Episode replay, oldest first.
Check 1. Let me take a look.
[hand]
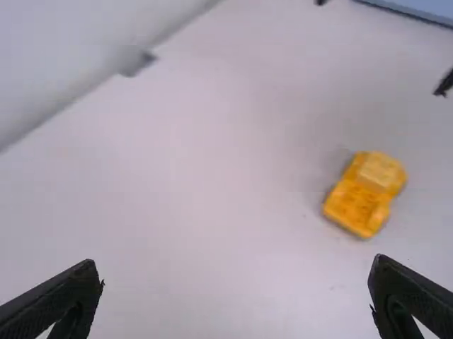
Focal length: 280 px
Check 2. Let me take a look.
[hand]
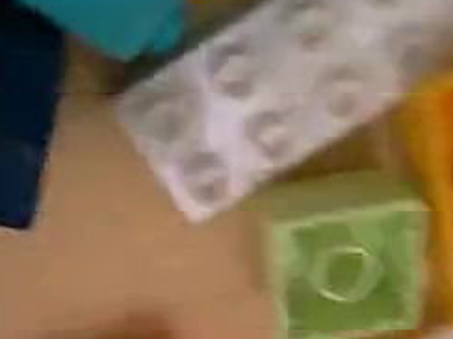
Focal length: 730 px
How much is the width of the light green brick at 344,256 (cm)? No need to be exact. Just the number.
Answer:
4
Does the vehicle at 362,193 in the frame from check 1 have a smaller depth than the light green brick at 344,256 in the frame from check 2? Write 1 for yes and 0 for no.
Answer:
0
